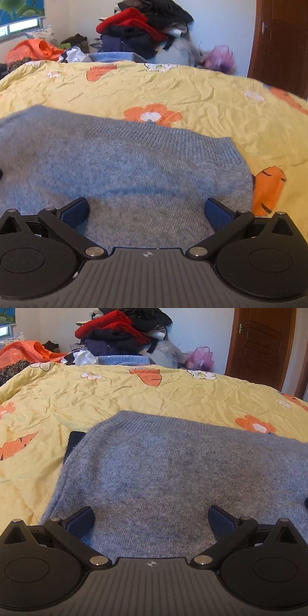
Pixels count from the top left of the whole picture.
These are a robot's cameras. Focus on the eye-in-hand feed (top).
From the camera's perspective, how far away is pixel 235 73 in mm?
1829

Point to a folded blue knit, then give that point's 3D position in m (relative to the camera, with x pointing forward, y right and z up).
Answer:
(111, 56), at (0.752, -0.202, 0.474)

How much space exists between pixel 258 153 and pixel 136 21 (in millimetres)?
1597

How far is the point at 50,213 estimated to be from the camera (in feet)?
0.259

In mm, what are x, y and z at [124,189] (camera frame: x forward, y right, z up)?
(143, -25, -29)

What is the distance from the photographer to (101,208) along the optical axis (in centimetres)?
13.1

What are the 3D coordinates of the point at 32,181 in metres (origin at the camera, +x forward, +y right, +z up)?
(0.148, -0.123, -0.026)

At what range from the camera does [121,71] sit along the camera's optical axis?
0.473m

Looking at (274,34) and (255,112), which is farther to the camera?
(274,34)

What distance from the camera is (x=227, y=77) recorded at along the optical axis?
0.468 m

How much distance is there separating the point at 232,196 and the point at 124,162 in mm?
104

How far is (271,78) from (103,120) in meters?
2.207

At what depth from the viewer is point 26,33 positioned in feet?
4.441

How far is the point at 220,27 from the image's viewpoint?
1552 millimetres

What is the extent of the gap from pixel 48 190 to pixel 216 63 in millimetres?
1892

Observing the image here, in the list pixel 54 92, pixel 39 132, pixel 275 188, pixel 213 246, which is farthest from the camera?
pixel 54 92

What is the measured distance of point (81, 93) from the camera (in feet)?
1.209

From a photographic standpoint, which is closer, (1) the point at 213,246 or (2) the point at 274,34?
(1) the point at 213,246
